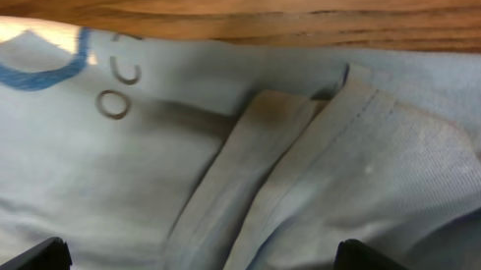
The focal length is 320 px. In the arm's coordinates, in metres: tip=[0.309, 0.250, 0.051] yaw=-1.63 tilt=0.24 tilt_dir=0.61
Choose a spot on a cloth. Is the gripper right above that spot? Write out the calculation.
Cloth: pixel (206, 156)
Going straight down, the gripper lands at: (216, 197)
Error right in the image: about -0.006 m
Error up in the image: about 0.016 m
Image right, in the arm's axes = (cos(yaw), sin(yaw)) = (cos(-1.63), sin(-1.63)) = (-0.059, -0.998)
Image up, in the arm's axes = (-sin(yaw), cos(yaw)) = (0.998, -0.059)
Move = error right * image right + error up * image up = -0.006 * (-0.059, -0.998) + 0.016 * (0.998, -0.059) = (0.016, 0.005) m
New position = tip + move = (0.309, 0.250) + (0.016, 0.005) = (0.325, 0.255) m
Distance to move = sqrt(0.016^2 + 0.005^2) = 0.017 m
Lined up (within 0.02 m)? 0.017 < 0.02, so yes
